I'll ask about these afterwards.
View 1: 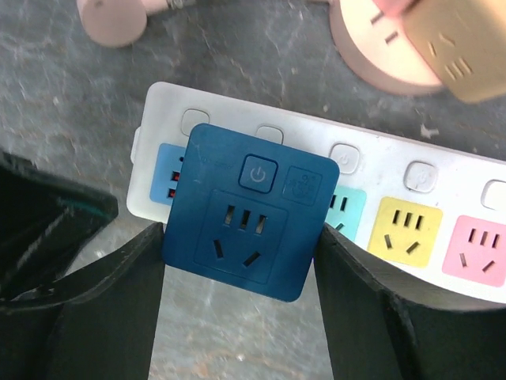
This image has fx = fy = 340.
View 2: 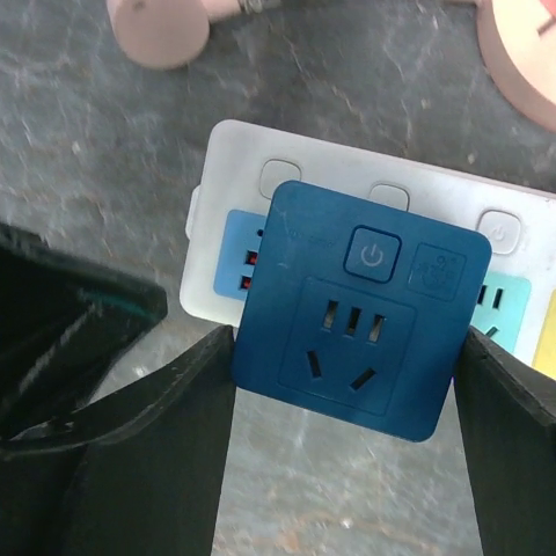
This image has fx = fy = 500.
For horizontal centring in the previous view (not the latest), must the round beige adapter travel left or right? right
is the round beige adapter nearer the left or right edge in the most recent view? left
